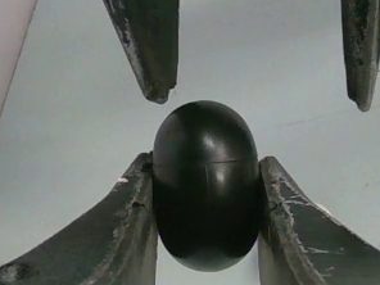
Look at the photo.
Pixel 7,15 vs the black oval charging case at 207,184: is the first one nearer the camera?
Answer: no
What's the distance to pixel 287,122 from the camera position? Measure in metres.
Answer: 0.513
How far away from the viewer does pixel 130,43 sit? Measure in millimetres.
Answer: 162
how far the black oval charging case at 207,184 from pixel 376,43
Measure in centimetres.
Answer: 6.0
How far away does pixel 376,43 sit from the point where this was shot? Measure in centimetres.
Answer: 13.9
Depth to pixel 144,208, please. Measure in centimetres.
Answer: 11.1
